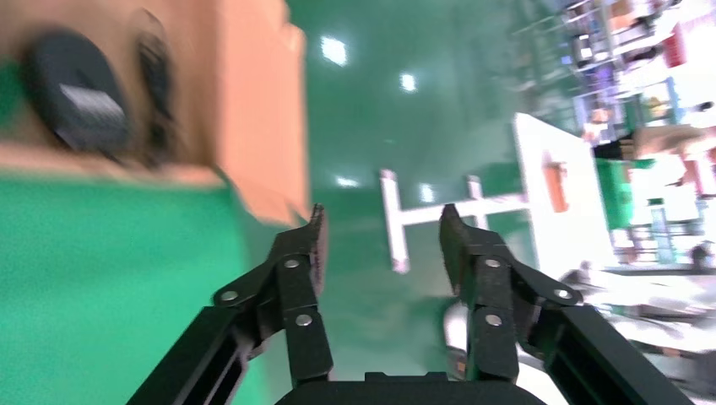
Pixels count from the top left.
Q: Depth comparison between pixel (290, 217) and pixel (144, 114): which is farther?
A. pixel (144, 114)
B. pixel (290, 217)
A: B
Q: Along the viewing direction, how far away is pixel (330, 299)?
A. 0.478 meters
B. 0.325 meters
C. 0.704 meters
A: A
Q: How far does pixel (185, 309) lie from the point of view of this shot?
A. 0.168 meters
B. 0.081 meters
C. 0.346 meters
A: C
Q: Roughly how far is pixel (290, 217) from pixel (185, 309) in the actual scene?
A. 0.311 meters
B. 1.317 meters
C. 0.640 meters
D. 0.151 meters
A: D
Q: Which one's nearer, pixel (92, 16) or pixel (170, 24)?
A. pixel (92, 16)
B. pixel (170, 24)
A: A
Q: Pixel (92, 16) is how far from pixel (96, 337)?
A. 1.706 meters
B. 0.280 meters
C. 0.934 meters
D. 0.511 meters
A: B
Q: Less than 0.2 meters between the lens and pixel (96, 337)?
A. No
B. Yes
A: A
